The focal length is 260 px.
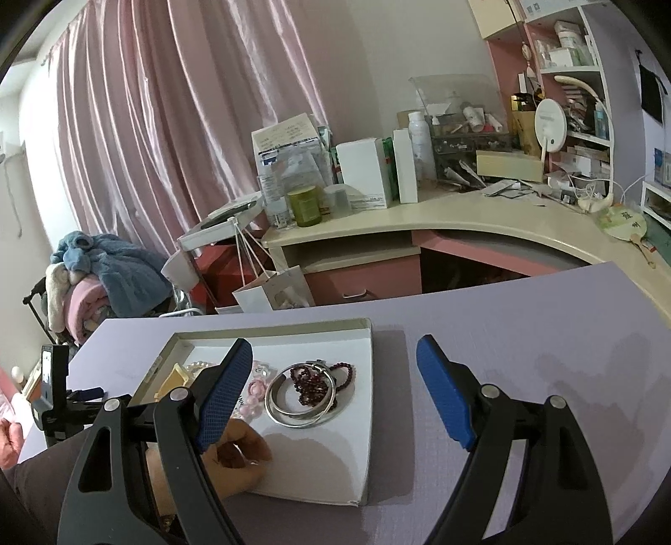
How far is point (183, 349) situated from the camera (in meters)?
0.336

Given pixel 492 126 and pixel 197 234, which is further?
pixel 492 126

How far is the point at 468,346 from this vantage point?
0.235 m

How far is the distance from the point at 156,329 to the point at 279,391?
0.339 meters

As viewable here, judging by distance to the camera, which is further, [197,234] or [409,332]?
[197,234]

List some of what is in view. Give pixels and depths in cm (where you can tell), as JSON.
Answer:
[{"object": "dark red bead bracelet", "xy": [313, 384]}, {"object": "white tray", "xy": [361, 424], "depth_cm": 19.7}, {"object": "pink bead bracelet", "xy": [256, 388]}, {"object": "white paper bag", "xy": [273, 289], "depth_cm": 64.1}, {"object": "cream desk", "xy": [461, 222], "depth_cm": 51.0}, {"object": "silver bangle", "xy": [289, 416]}]

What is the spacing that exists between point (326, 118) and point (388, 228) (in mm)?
479

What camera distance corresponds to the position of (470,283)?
2.746 feet

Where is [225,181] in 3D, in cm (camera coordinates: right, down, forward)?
(-44.8, -37.2, 94.8)

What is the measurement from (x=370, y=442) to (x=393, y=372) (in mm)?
87

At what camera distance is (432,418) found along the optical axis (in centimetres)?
18.4

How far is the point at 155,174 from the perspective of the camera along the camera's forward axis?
0.878 m

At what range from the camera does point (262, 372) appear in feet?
0.868

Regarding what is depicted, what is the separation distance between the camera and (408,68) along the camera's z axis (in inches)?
27.74

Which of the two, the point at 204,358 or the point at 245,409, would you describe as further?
the point at 204,358

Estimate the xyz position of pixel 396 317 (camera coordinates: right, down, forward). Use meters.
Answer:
(0.075, 0.055, 0.303)

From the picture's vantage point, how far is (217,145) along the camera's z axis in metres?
0.826

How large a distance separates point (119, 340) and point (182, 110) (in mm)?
923
